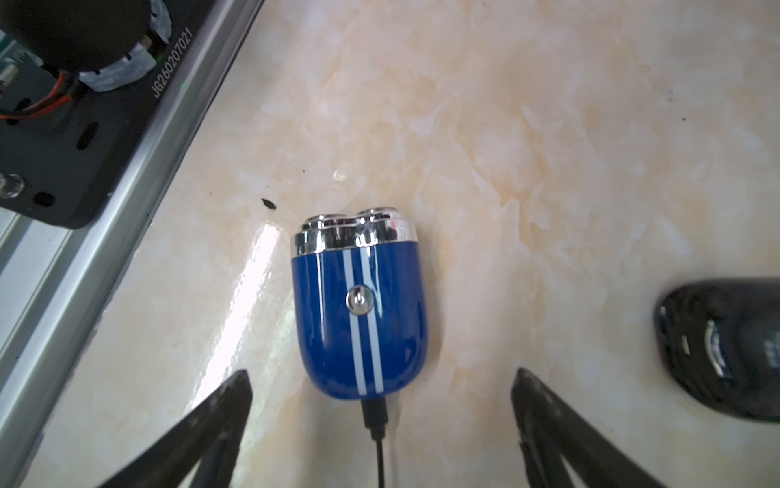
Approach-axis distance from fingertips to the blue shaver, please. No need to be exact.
13 mm
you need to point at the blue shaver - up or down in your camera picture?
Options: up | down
up
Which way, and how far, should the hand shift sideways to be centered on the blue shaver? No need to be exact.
Left by 8 mm
